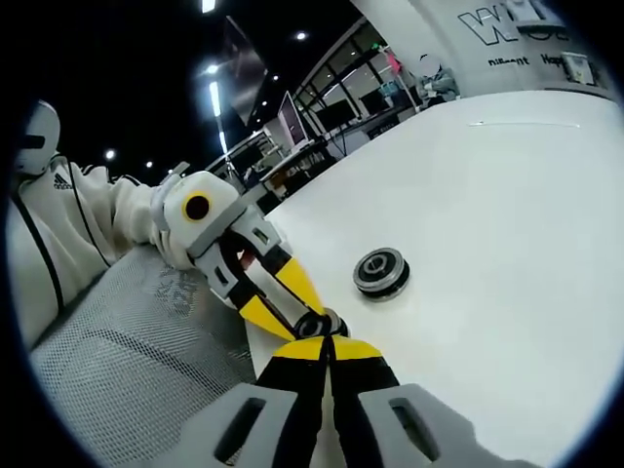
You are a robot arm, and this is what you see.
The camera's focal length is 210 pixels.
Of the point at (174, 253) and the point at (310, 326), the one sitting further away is the point at (174, 253).
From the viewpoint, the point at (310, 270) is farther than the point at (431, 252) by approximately 9 cm.
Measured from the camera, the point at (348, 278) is 19 cm away.
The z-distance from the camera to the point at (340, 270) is 21 cm.
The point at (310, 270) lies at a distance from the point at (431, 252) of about 14 cm.
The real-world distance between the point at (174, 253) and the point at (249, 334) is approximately 16 cm.
